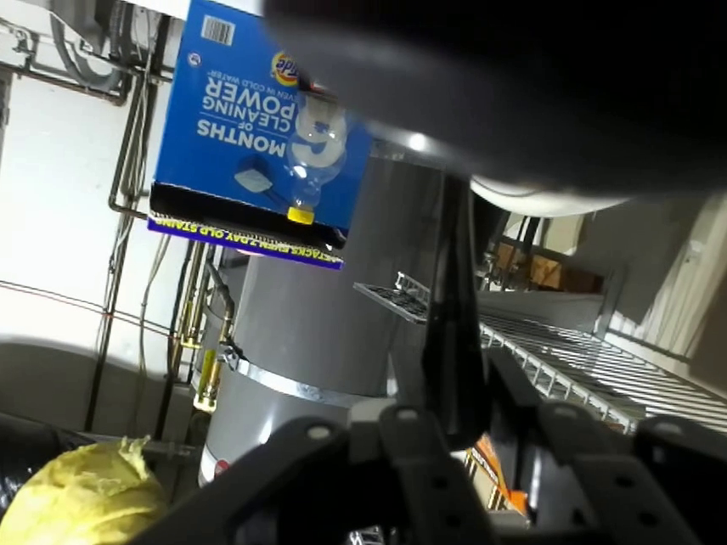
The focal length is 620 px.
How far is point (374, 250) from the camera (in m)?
1.365
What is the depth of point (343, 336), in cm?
137.1
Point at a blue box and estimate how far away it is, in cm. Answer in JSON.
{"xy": [264, 145], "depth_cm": 89.1}
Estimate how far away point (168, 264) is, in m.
2.420
